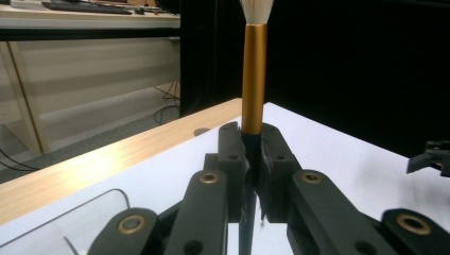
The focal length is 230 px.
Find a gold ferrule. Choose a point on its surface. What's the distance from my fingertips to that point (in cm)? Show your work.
Where the fingertips would meet: at (244, 142), depth ≈ 11.4 cm
Gold ferrule: at (255, 45), depth ≈ 8.2 cm
Ahead = object depth - fingertip depth = 8.2 - 11.4 = -3.2 cm
Right of the fingertips ≈ 0.1 cm
Down from the fingertips ≈ -3.7 cm
Straight-line distance = √(ahead² + right² + down²) = √((-3.2)² + 0.1² + (-3.7)²) = 4.9 cm
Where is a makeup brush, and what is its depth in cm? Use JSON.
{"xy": [251, 92], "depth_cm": 8.8}
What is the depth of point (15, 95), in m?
1.092
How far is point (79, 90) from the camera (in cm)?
134.8
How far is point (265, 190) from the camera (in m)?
0.083
